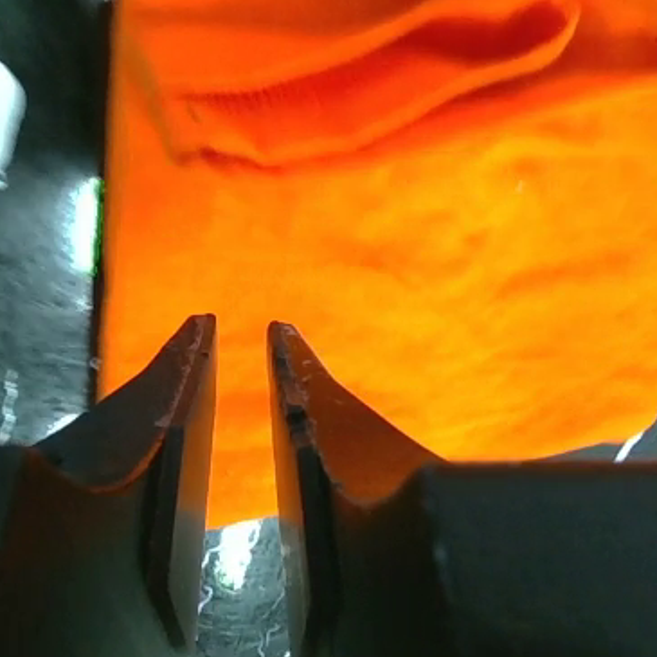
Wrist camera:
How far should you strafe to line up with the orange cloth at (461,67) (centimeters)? right 5 cm
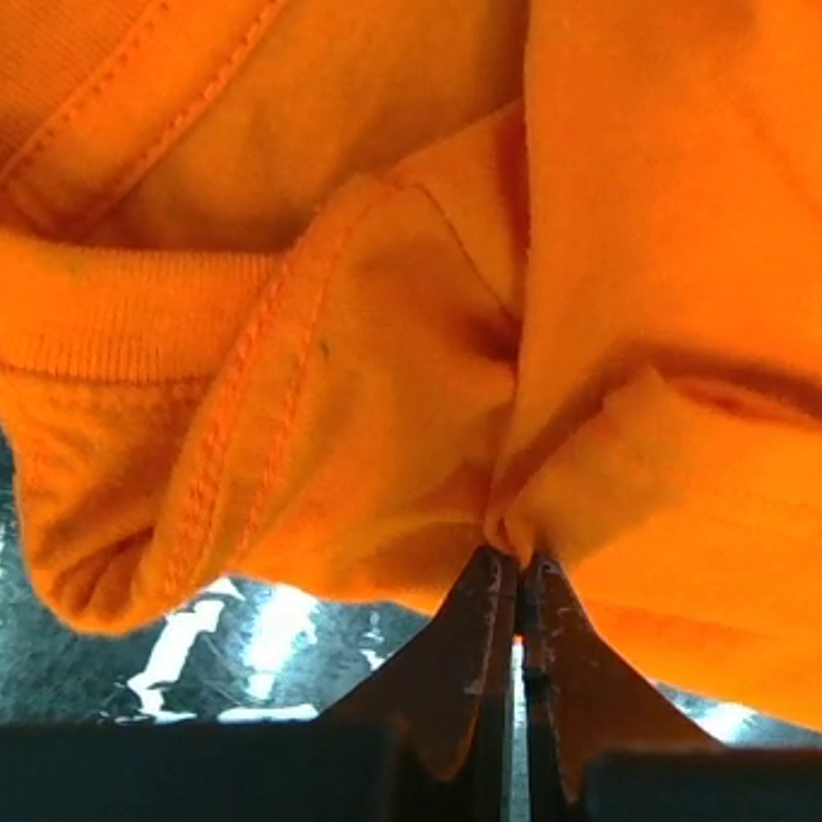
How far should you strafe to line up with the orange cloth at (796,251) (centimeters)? right 4 cm
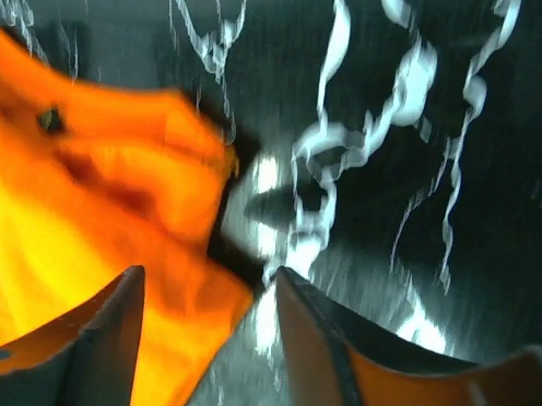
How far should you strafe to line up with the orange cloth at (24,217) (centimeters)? left 8 cm
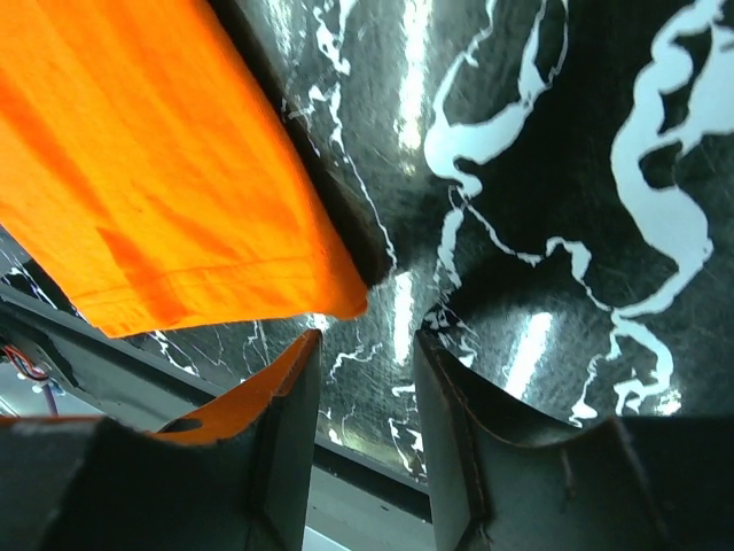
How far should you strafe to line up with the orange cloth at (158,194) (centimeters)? left 7 cm
